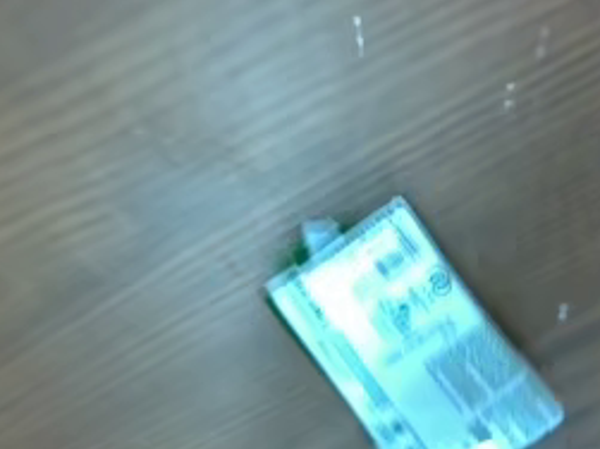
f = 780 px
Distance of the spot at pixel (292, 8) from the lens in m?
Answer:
Estimated at 0.273 m.
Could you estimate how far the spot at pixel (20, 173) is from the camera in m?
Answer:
0.282 m.
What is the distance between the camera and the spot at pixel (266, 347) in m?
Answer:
The spot at pixel (266, 347) sits about 0.281 m away.
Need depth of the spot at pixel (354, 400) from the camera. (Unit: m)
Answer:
That's 0.251 m.
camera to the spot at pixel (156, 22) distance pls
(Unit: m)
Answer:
Depth: 0.276 m.
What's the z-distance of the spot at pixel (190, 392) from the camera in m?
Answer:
That's 0.283 m.
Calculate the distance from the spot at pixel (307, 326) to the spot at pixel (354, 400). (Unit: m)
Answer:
Looks like 0.028 m.
